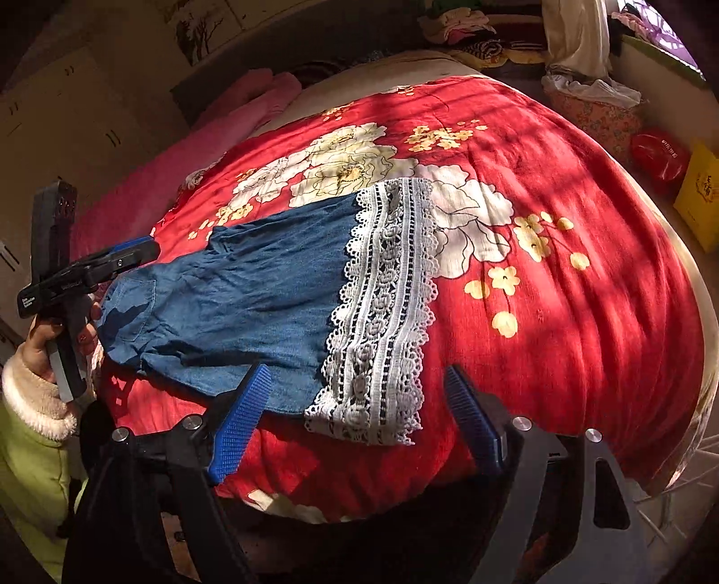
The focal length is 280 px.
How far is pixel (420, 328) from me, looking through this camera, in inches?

Roughly 6.3 inches.

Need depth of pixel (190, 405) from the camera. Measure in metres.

Roughly 0.212 metres.

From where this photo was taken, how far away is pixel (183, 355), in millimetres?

Roughly 225 millimetres.

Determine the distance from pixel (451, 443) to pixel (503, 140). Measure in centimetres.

Roughly 32.4 centimetres.

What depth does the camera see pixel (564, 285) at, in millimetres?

Roughly 151 millimetres.

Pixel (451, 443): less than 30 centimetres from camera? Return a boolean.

True

